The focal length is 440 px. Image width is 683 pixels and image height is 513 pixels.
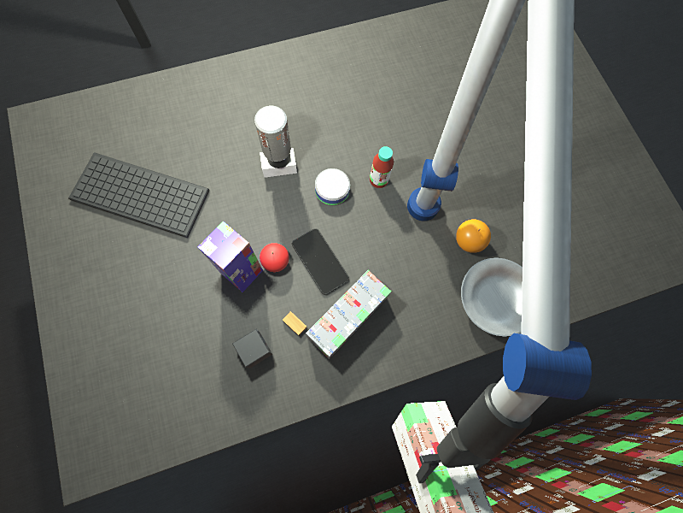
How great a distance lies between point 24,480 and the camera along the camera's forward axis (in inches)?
56.20

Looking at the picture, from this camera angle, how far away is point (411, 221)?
3.490 feet

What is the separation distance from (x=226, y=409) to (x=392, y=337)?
0.39 m

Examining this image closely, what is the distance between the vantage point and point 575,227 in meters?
1.07

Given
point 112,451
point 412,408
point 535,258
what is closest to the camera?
point 535,258

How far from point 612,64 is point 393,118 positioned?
4.876 ft

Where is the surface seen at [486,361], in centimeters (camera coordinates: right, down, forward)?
(52.5, 37.9, 159.1)

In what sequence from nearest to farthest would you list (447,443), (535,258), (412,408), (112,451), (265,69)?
(535,258) → (447,443) → (412,408) → (112,451) → (265,69)

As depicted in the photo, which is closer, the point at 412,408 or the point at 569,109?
the point at 569,109

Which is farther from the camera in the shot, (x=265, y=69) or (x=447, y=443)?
(x=265, y=69)

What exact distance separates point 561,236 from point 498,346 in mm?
601

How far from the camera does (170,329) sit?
3.176ft

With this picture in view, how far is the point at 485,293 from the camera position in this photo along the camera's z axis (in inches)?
39.87

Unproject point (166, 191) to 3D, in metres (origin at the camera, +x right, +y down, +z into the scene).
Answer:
(-0.418, -0.154, 1.046)

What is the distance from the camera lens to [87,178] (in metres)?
1.05

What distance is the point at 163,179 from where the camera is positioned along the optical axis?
105.4 cm

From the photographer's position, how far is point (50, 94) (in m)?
1.85

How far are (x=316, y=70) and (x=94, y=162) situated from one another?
0.61 metres

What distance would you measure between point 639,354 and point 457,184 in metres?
1.10

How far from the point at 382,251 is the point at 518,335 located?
603mm

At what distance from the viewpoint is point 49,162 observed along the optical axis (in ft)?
3.53

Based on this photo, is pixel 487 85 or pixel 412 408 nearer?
pixel 412 408

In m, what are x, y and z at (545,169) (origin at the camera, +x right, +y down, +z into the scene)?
(0.208, -0.088, 0.446)
